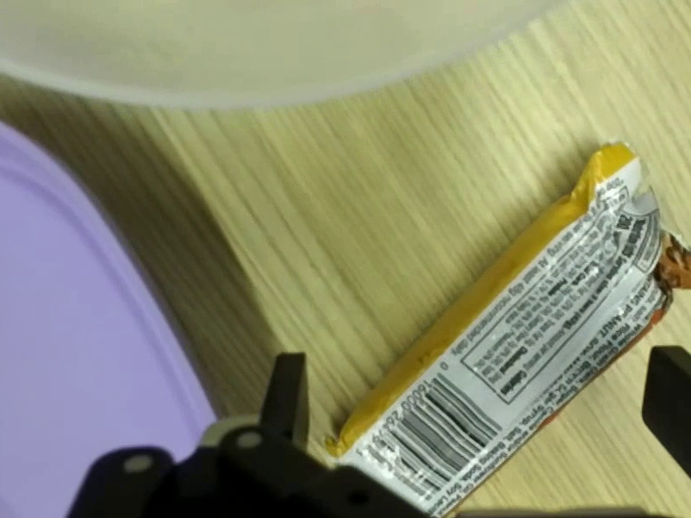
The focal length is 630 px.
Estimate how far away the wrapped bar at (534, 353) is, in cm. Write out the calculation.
Actual span ≈ 4.2 cm
Opposite edges: (468, 291), (576, 393)
Apparent span = √((576 − 468)² + (393 − 291)²) = 149 px
Depth = focal length × actual span ÷ apparent span = 630 × 4.2 ÷ 149 = 17.8 cm
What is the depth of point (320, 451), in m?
0.210
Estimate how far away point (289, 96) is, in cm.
9.9
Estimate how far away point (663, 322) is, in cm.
20.0
